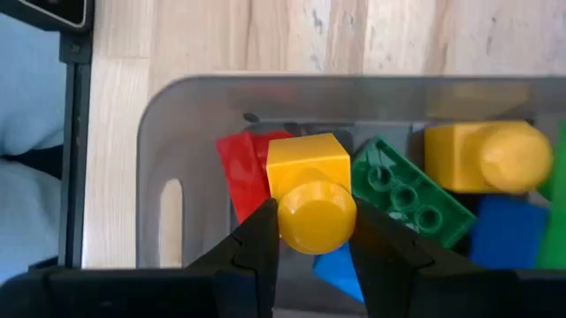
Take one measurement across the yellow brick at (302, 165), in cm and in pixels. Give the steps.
Physical size ≈ 3.1 cm
Edges: (266, 168), (350, 162)
Size in the image = √((350 − 266)² + (168 − 162)²) = 84 px
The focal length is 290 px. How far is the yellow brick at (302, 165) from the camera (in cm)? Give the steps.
Distance from the camera = focal length × physical size ÷ size in the image = 290 × 3.1 ÷ 84 = 10.7 cm
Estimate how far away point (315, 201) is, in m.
0.09
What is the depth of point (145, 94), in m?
0.19
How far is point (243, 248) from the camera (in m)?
0.07
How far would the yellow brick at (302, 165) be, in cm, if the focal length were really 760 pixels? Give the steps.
Distance from the camera = focal length × physical size ÷ size in the image = 760 × 3.1 ÷ 84 = 28.0 cm
